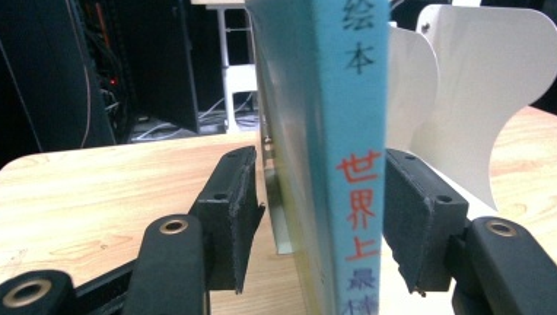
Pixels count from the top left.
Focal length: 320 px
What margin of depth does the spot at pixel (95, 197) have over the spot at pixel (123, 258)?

about 0.074 metres

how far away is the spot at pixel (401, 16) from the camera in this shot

about 0.916 metres

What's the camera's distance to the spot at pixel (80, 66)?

about 1.180 metres

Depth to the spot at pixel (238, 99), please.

about 2.074 metres

